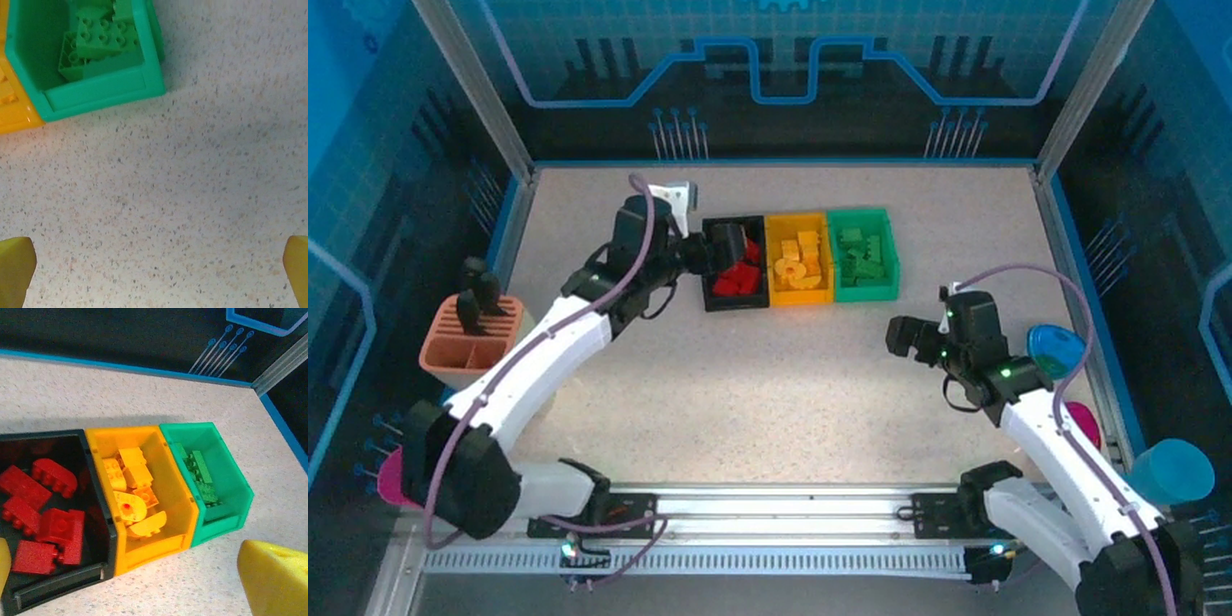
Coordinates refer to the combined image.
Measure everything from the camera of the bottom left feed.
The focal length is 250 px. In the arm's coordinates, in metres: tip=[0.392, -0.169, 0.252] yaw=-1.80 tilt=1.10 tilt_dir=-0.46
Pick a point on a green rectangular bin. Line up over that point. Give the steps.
Green rectangular bin: pixel (191, 426)
Going straight down, the gripper lands at: (40, 595)
Error right in the image ≈ 0.189 m
Error up in the image ≈ 0.250 m
Image right, in the arm's axes = (cos(yaw), sin(yaw)) = (cos(-1.80), sin(-1.80)) = (-0.227, -0.974)
Image up, in the arm's axes = (-sin(yaw), cos(yaw)) = (0.974, -0.227)
Move = error right × image right + error up × image up = 0.189 × (-0.227, -0.974) + 0.250 × (0.974, -0.227) = (0.201, -0.241) m
Goal = tip + move = (0.392, -0.169) + (0.201, -0.241) = (0.593, -0.410) m
Length of the move = √(0.201² + (-0.241)²) = 0.314 m
Lined up already (within 0.02 m)? 0.314 ≥ 0.02, so no
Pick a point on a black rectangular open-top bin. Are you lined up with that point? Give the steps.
Black rectangular open-top bin: pixel (36, 434)
Going straight down, the gripper lands at: (40, 595)
Error right in the image ≈ -0.039 m
Error up in the image ≈ 0.160 m
Image right, in the arm's axes = (cos(yaw), sin(yaw)) = (cos(-1.80), sin(-1.80)) = (-0.227, -0.974)
Image up, in the arm's axes = (-sin(yaw), cos(yaw)) = (0.974, -0.227)
Move = error right × image right + error up × image up = -0.039 × (-0.227, -0.974) + 0.160 × (0.974, -0.227) = (0.165, 0.002) m
Goal = tip + move = (0.392, -0.169) + (0.165, 0.002) = (0.557, -0.167) m
Length of the move = √(0.165² + 0.002²) = 0.165 m
Lined up (within 0.02 m)? 0.165 ≥ 0.02, so no
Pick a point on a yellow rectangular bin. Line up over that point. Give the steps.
Yellow rectangular bin: pixel (122, 431)
Going straight down, the gripper lands at: (40, 595)
Error right in the image ≈ 0.070 m
Error up in the image ≈ 0.202 m
Image right, in the arm's axes = (cos(yaw), sin(yaw)) = (cos(-1.80), sin(-1.80)) = (-0.227, -0.974)
Image up, in the arm's axes = (-sin(yaw), cos(yaw)) = (0.974, -0.227)
Move = error right × image right + error up × image up = 0.070 × (-0.227, -0.974) + 0.202 × (0.974, -0.227) = (0.181, -0.114) m
Goal = tip + move = (0.392, -0.169) + (0.181, -0.114) = (0.573, -0.283) m
Length of the move = √(0.181² + (-0.114)²) = 0.214 m
Lined up already (within 0.02 m)? 0.214 ≥ 0.02, so no
